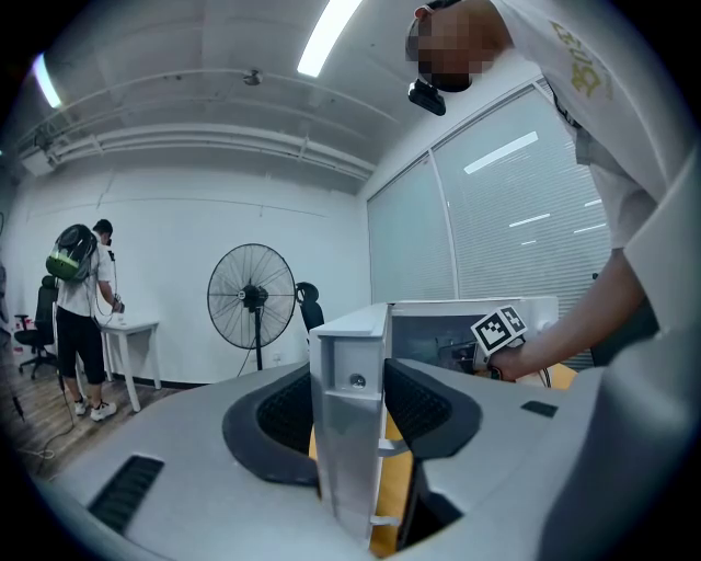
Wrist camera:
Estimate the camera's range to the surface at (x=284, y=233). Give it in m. 1.83 m
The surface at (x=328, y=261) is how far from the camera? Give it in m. 2.00 m
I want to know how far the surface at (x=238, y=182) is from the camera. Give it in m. 1.64 m
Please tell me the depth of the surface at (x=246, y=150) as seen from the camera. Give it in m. 1.42 m
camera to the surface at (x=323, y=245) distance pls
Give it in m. 2.01 m
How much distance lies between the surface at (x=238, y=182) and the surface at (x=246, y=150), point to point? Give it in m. 0.40 m
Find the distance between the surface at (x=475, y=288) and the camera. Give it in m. 0.96 m
